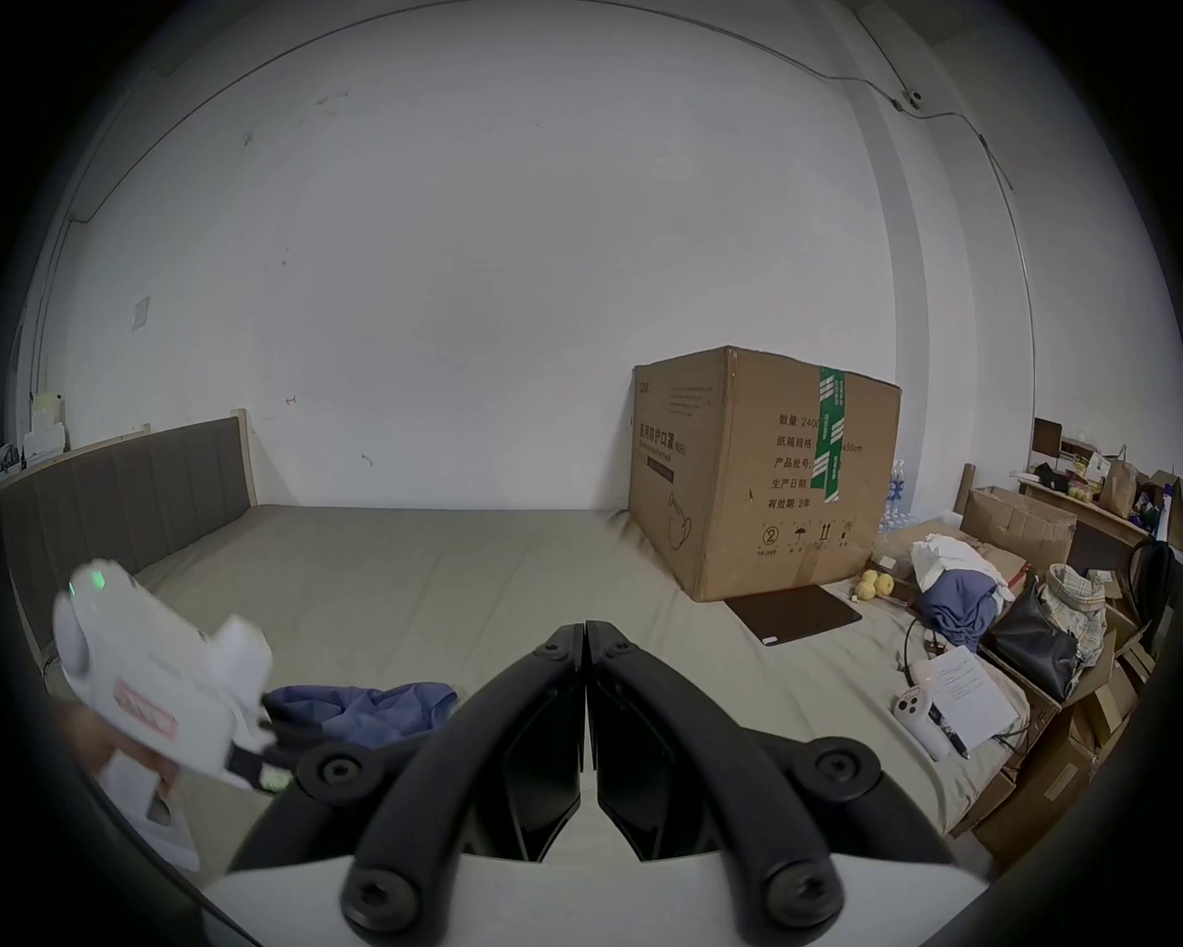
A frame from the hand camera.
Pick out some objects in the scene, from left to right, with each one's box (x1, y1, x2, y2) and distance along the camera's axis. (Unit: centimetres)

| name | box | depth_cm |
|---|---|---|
| large cardboard box | [629, 347, 900, 601] | 60.9 |
| dark brown flat board | [726, 585, 861, 647] | 59.0 |

